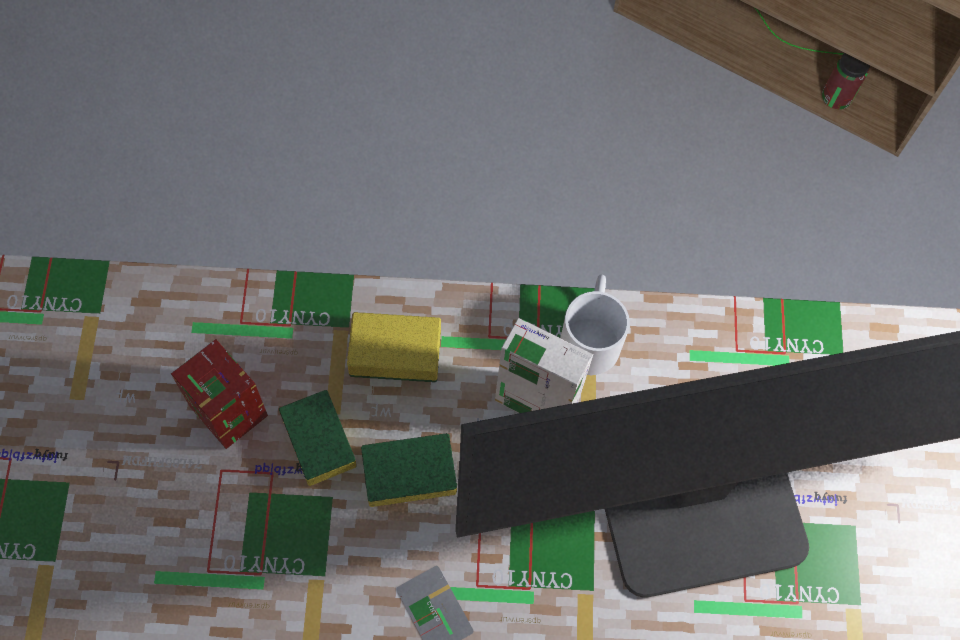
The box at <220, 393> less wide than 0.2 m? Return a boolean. true
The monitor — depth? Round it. around 1.2 m
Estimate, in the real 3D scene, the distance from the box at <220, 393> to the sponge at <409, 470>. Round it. around 0.2 m
